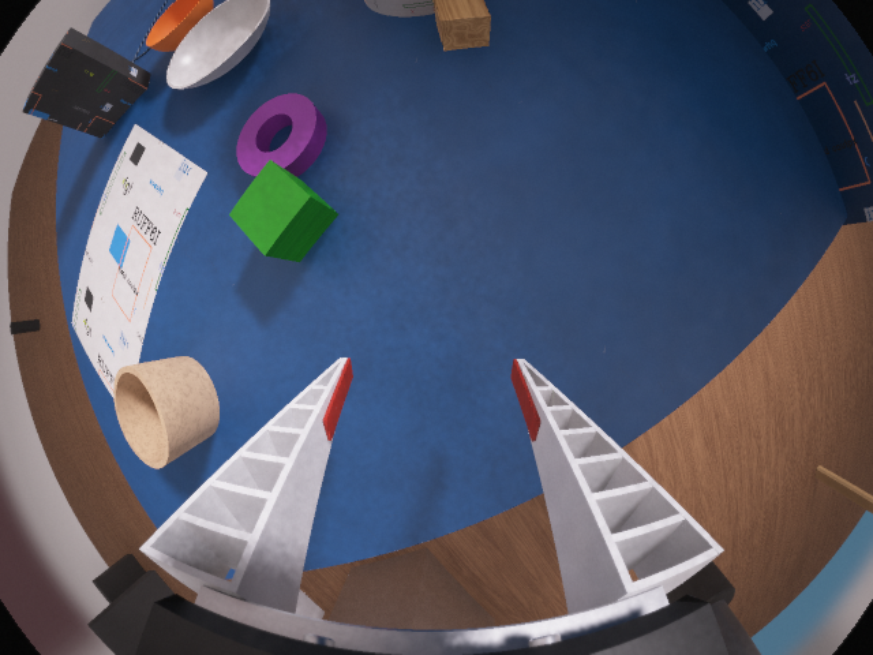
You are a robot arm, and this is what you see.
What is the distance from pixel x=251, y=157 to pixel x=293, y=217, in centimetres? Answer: 8.4
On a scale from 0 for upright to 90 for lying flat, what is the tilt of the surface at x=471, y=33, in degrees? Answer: 0
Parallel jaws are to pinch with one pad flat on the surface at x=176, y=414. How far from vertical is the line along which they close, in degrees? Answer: 88
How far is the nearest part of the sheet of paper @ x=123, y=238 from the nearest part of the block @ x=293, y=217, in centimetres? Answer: 9.3
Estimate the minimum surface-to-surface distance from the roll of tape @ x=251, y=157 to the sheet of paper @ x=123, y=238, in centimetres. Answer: 5.0
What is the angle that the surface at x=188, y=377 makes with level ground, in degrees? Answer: 87
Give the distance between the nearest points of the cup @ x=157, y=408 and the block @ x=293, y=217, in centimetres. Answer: 12.7
